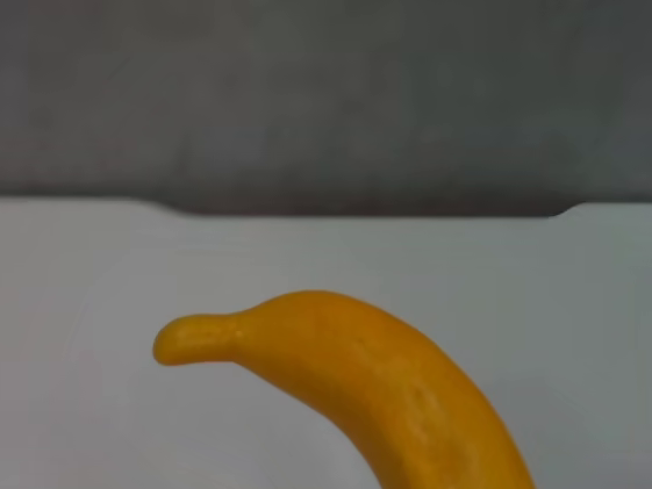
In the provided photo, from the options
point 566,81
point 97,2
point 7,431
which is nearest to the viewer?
point 7,431

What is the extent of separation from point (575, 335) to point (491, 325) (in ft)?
0.19

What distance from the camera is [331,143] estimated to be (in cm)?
56.0

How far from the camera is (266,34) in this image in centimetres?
49.2

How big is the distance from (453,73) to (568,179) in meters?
0.16

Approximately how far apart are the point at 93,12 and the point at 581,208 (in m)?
0.43

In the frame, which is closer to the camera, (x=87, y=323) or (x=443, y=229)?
(x=87, y=323)

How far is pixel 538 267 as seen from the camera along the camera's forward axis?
1.801 ft

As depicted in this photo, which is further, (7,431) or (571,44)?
(571,44)

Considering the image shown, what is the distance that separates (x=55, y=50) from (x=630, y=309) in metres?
0.44

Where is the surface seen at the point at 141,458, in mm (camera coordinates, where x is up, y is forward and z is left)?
(-113, 371, 97)

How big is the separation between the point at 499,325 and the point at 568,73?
0.21 m

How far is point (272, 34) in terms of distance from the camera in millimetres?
492

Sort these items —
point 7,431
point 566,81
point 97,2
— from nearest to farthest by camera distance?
1. point 7,431
2. point 97,2
3. point 566,81

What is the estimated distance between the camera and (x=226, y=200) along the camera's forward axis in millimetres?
580

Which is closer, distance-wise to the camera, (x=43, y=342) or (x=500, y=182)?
(x=43, y=342)

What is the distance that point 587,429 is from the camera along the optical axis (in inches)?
16.45

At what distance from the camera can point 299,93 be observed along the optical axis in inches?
20.72

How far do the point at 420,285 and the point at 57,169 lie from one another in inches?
11.19

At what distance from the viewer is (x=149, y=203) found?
1.819 feet

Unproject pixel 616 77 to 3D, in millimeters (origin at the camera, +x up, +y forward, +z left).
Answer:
(131, 563, -226)

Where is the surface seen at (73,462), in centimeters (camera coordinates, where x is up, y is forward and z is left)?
(-11.3, 36.4, 13.0)

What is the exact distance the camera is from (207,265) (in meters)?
0.50
